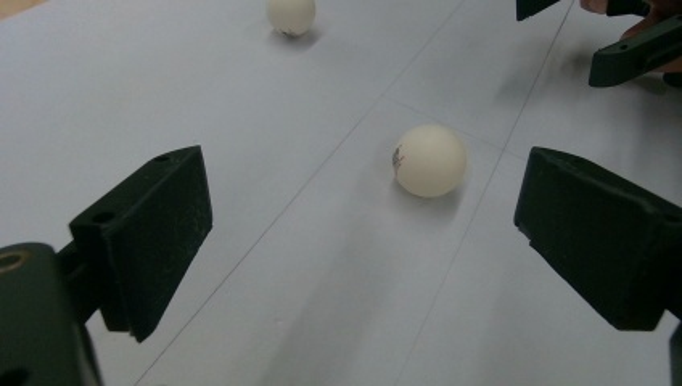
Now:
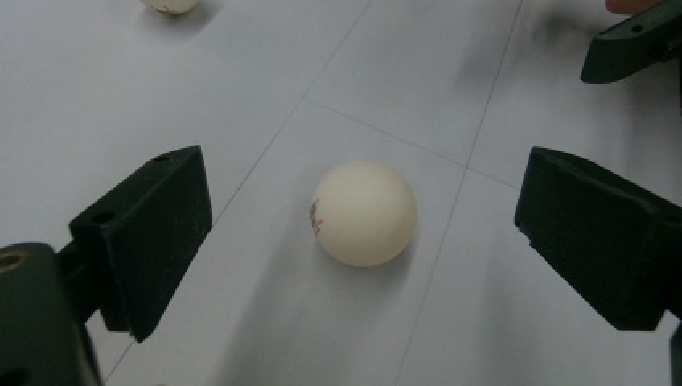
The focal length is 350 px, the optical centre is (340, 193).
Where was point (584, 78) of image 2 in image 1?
[591, 83]
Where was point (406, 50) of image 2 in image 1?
[459, 70]
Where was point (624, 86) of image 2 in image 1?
[636, 105]
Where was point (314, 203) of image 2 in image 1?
[397, 148]
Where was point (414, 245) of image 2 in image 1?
[461, 195]
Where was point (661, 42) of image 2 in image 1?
[644, 58]
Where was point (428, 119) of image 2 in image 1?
[475, 117]
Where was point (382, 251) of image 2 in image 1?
[441, 182]
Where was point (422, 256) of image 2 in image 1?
[467, 203]
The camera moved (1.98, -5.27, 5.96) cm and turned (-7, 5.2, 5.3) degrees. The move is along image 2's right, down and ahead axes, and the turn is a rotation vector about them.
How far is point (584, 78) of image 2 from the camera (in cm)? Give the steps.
Same point in image 1: (591, 83)
Lens distortion: small
With the camera's turn undone = (591, 83) rotated by (7, -5.2, -5.3) degrees = (544, 20)
Disparity in y = 20 - 78 = -58 px
Pixels from centre = 20 - 193 = -173 px
Depth = (focal length · move down - pixels from centre · move ahead) / disparity = (350 · (-5.27) - (-173) · 5.96) / (-58) = (-1844.5 - (-1031.08)) / (-58) = -813.42 / (-58) = 14.0 cm
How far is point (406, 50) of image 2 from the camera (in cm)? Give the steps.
Same point in image 1: (459, 70)
Lens distortion: small
With the camera's turn undone = (459, 70) rotated by (7, -5.2, -5.3) degrees = (416, 14)
Disparity in y = 14 - 50 = -36 px
Pixels from centre = 14 - 193 = -179 px
Depth = (focal length · move down - pixels from centre · move ahead) / disparity = (350 · (-5.27) - (-179) · 5.96) / (-36) = (-1844.5 - (-1066.84)) / (-36) = -777.66 / (-36) = 21.6 cm
